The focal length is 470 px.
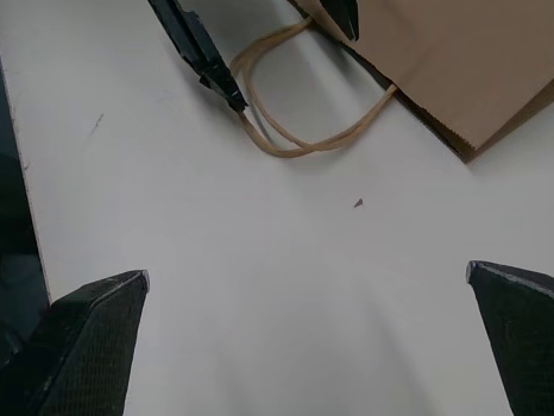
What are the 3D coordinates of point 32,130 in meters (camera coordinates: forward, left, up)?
(0.268, 0.141, 0.045)

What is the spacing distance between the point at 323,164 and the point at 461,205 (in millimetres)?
81

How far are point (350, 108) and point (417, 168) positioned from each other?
5.5cm

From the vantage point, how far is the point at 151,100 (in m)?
0.283

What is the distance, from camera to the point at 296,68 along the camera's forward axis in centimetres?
30.1

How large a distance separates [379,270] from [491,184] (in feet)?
0.285

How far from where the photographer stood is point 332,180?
0.269 metres

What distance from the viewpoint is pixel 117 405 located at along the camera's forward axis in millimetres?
82

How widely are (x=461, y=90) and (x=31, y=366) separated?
0.268 m

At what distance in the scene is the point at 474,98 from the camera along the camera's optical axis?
26.9 centimetres

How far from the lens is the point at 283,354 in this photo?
22.6 centimetres

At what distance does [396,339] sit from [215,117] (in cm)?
16.1

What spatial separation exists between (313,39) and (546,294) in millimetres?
266

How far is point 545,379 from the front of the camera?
0.247 feet

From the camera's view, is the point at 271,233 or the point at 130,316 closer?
the point at 130,316

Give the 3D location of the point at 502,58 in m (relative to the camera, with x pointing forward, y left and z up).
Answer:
(0.269, -0.126, 0.083)

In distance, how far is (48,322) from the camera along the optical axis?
0.070 m

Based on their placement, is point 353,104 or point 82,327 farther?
point 353,104

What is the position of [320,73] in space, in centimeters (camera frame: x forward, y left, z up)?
(30.1, -2.7, 8.5)

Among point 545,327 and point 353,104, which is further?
point 353,104

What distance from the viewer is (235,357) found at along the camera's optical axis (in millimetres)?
224
